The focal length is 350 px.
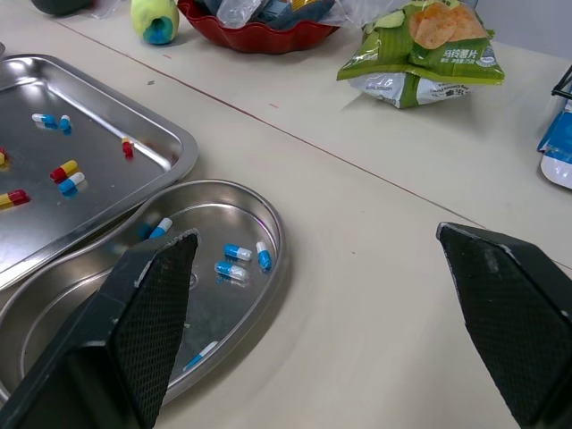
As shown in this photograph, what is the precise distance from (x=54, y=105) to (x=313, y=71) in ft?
0.96

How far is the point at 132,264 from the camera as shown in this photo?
0.07 meters

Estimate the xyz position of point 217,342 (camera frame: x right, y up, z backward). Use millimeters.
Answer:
(-37, -71, -192)

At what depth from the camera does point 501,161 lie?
0.32 meters

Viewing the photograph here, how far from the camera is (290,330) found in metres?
0.20

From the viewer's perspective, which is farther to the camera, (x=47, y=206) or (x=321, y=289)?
(x=47, y=206)

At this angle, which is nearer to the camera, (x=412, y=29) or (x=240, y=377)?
(x=240, y=377)

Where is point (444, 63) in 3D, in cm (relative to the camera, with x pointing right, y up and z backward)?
(14.5, 13.9, -31.5)

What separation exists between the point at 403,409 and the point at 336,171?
18.9 centimetres

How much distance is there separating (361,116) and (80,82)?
0.29 meters

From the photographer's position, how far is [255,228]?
9.77 inches

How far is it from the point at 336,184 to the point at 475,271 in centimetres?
21.1

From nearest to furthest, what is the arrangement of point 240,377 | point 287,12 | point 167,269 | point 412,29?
point 167,269 → point 240,377 → point 412,29 → point 287,12

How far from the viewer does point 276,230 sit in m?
0.24

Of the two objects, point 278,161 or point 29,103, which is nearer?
point 278,161

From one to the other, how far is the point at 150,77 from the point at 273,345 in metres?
0.36

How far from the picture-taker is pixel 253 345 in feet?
0.63

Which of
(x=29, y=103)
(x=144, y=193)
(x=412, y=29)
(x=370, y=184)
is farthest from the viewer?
(x=29, y=103)

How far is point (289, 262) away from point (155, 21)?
38.8 cm

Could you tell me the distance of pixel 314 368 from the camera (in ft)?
0.61

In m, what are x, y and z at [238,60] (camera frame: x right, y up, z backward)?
(-0.061, 0.200, -0.448)

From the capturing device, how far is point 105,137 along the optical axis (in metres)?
0.33

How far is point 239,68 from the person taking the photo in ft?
1.42
